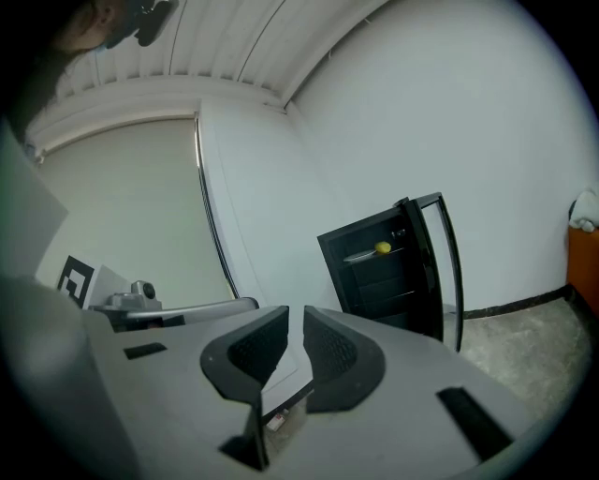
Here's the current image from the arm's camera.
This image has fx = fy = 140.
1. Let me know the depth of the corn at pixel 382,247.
approx. 22.6 inches
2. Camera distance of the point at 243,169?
approx. 36.9 inches
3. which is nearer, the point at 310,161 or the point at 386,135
the point at 386,135
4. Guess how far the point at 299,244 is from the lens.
approx. 40.9 inches
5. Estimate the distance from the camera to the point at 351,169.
approx. 45.1 inches
